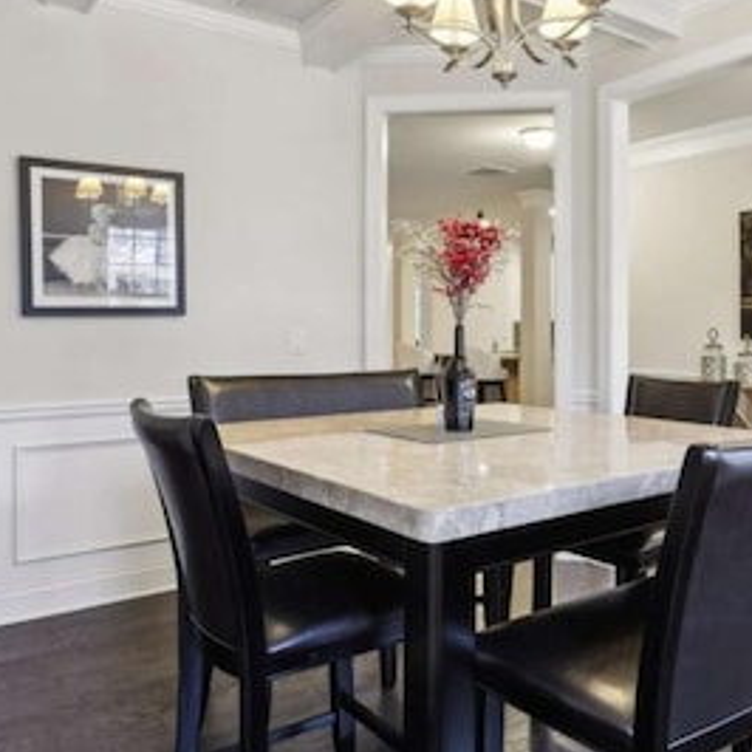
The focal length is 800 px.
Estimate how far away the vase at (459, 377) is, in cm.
207.4
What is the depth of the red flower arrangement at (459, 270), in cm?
208.2
